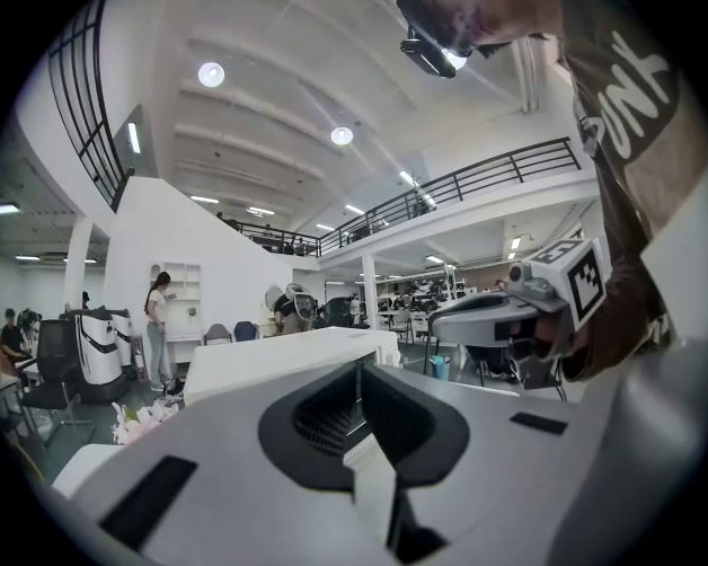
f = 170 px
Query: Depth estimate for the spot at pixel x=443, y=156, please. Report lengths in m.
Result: 3.597
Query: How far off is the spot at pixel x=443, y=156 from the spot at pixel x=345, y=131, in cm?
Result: 263.3
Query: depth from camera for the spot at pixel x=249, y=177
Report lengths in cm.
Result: 555.4
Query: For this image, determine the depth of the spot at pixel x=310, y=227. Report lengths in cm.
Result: 921.7
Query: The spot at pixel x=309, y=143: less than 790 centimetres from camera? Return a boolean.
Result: True
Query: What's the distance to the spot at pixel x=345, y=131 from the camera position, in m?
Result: 3.270
